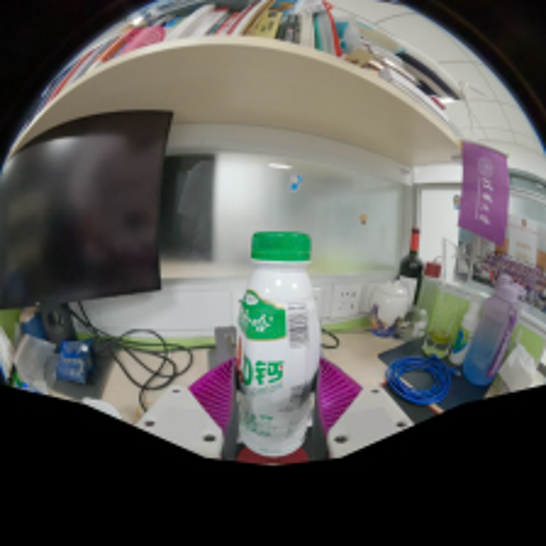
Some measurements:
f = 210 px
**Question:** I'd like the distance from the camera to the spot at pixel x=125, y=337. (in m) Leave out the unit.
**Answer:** 0.356

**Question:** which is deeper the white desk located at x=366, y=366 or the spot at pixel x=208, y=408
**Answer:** white desk located at x=366, y=366

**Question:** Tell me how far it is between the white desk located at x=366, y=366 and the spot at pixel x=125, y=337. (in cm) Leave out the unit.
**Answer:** 50.5

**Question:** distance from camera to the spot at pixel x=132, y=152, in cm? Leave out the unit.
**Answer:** 23.6

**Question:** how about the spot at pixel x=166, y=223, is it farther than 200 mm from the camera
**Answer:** yes

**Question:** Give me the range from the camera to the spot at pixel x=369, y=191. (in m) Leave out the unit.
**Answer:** 0.479

